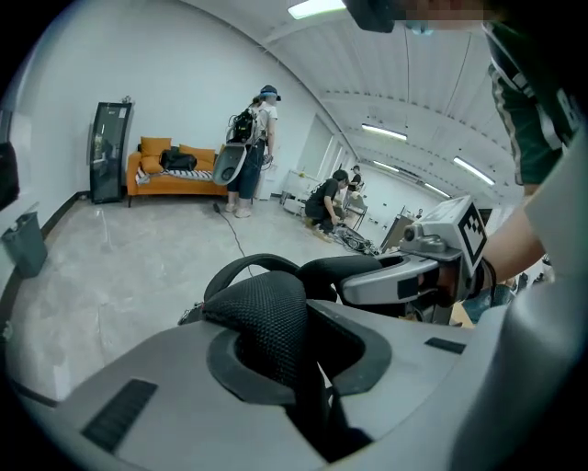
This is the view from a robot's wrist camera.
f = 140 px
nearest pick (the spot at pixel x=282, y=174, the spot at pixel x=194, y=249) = the spot at pixel x=194, y=249
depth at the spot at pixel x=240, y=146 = 1.36 meters
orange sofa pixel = x=175, y=187
